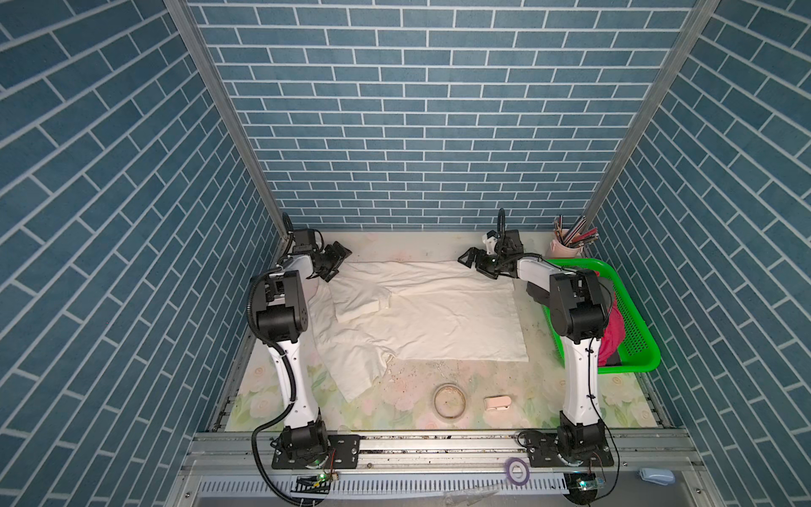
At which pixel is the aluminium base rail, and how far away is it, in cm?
(490, 451), 76.7 cm
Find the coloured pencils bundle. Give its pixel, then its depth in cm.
(575, 234), 107.1 cm
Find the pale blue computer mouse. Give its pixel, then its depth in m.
(660, 475), 0.706 m
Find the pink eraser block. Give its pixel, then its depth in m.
(491, 402), 0.808 m
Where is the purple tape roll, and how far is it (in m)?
(511, 463), 0.730 m
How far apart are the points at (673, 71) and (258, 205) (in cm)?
129.0
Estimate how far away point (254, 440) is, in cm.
69.1
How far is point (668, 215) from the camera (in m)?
0.835
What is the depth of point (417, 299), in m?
1.032
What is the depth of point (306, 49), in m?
0.788
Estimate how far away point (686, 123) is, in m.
0.786
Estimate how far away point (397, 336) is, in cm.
94.1
